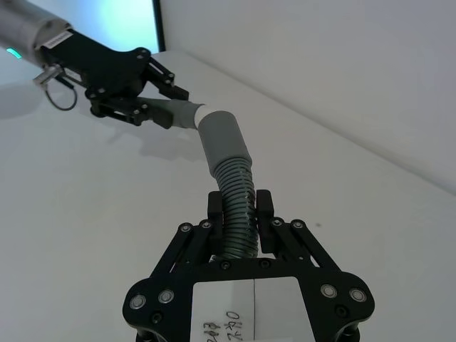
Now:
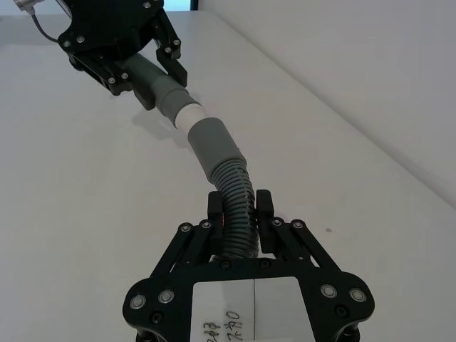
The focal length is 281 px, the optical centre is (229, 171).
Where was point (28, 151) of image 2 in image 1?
[19, 204]
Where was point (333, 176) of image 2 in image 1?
[308, 175]
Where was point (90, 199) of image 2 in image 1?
[84, 238]
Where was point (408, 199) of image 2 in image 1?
[378, 184]
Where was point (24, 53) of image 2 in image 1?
[4, 117]
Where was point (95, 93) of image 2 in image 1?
[76, 141]
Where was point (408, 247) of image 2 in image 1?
[385, 226]
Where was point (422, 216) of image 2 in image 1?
[393, 196]
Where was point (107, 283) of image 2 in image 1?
[112, 312]
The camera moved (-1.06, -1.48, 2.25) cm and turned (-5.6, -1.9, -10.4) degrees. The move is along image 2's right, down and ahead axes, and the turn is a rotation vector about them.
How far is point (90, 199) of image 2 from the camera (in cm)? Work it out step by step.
In image 1: (84, 238)
Lens distortion: small
Corrected for the turn = (84, 238) rotated by (5.6, 1.9, 10.4) degrees = (91, 183)
Shift in y = 183 − 199 = -16 px
Pixels from centre = 183 − 171 = 12 px
Depth = (focal length × move down − pixels from centre × move ahead) / shift = (281 × (-1.48) − 12 × 2.25) / (-16) = (-415.88 − 27) / (-16) = -442.88 / (-16) = 27.7 cm
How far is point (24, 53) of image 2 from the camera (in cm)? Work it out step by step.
In image 1: (4, 117)
Lens distortion: small
Corrected for the turn = (4, 117) rotated by (5.6, 1.9, 10.4) degrees = (28, 50)
Shift in x = 28 − 24 = 4 px, too small to triangulate
Estimated depth ≈ 45.7 cm
